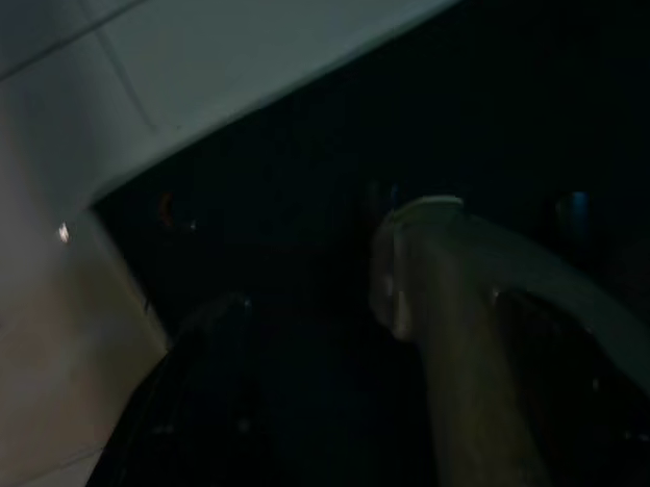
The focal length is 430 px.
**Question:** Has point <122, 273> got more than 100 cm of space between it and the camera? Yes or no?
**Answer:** No

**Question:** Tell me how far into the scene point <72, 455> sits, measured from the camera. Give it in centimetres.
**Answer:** 78.7 cm.

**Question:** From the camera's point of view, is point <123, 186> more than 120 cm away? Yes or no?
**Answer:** No

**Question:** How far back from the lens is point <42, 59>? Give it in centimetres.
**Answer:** About 64.5 cm from the camera.

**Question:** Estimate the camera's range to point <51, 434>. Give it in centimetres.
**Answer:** Roughly 77.6 cm.

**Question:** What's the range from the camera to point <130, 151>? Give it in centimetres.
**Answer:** 66.9 cm or so.

